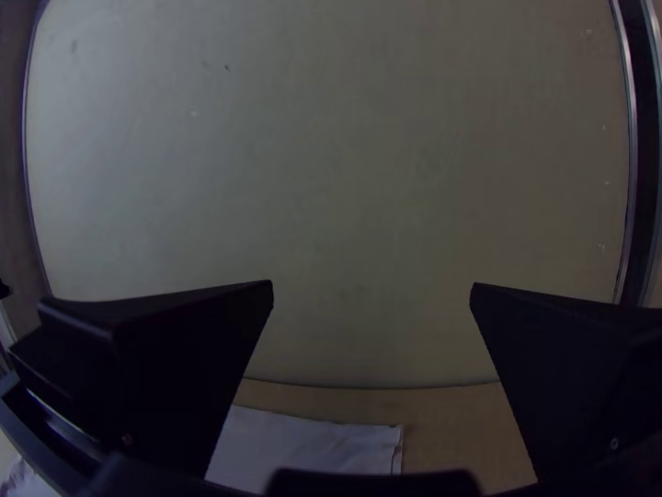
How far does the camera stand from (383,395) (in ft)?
1.65

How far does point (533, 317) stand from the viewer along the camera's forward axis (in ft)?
0.22

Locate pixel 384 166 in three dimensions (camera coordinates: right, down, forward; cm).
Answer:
(7.3, -11.3, 42.2)

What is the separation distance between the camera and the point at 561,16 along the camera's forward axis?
0.28 m

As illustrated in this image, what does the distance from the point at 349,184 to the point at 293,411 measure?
38.4 cm

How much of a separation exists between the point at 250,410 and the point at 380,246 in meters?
0.36

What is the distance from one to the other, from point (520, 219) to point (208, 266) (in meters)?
0.52

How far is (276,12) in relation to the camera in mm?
382

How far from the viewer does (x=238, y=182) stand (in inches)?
18.82

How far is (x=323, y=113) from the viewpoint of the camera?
1.369 ft

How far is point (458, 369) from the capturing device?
0.50 meters

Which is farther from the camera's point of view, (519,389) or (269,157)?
(269,157)

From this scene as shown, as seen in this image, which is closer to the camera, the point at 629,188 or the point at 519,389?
the point at 519,389

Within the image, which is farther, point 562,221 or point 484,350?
point 484,350

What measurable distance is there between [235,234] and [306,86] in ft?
0.85

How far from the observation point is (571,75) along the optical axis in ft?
1.02

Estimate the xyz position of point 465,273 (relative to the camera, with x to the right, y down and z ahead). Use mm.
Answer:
(200, 42, 444)

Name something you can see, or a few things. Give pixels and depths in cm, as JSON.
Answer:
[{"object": "shirt", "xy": [301, 446], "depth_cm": 41.0}]
